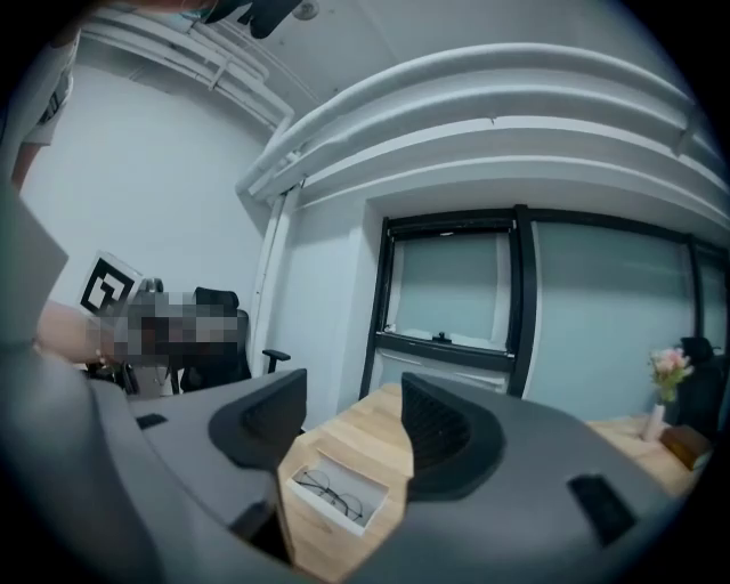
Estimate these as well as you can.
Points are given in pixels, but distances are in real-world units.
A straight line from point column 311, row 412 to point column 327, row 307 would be 29.2 inches long.
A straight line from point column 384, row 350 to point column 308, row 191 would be 56.2 inches long.
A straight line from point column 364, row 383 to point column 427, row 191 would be 51.6 inches long.
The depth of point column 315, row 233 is 50.4 inches.
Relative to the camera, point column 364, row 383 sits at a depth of 44.9 inches.
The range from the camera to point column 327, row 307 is 42.5 inches.
